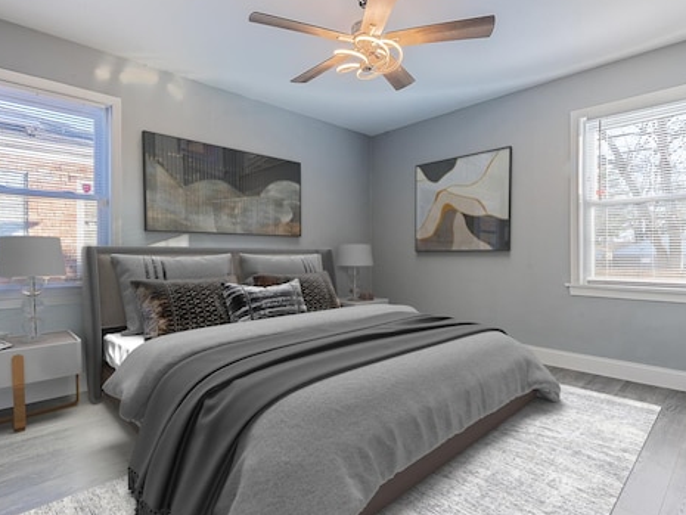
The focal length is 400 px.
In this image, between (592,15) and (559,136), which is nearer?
(592,15)

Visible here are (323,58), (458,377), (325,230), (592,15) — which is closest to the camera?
(458,377)

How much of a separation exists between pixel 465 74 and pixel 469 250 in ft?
5.64

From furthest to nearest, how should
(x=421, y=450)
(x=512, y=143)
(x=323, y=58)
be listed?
(x=512, y=143) > (x=323, y=58) > (x=421, y=450)

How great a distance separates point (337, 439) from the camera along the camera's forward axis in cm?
139

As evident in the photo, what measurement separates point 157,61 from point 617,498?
4087 millimetres

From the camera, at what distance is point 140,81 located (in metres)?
3.33

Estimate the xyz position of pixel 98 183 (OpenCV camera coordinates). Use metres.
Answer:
(-1.95, -0.58, 3.16)

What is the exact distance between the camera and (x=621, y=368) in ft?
11.1

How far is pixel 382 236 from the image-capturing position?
520 centimetres

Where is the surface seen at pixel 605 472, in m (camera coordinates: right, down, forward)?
(1.26, 1.04, 1.92)

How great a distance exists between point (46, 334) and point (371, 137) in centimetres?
413

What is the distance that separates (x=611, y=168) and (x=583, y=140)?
1.12 ft

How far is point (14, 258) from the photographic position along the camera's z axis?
2401 mm

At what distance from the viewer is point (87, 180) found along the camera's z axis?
122 inches

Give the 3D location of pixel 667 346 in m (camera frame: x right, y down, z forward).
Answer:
(2.55, 0.70, 3.18)

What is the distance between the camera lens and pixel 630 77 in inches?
132

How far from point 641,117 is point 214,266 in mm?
3694

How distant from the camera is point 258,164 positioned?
408 centimetres

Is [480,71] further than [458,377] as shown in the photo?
Yes

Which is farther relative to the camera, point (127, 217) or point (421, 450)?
point (127, 217)

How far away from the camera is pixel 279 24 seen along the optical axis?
80.6 inches

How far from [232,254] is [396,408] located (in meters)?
2.48
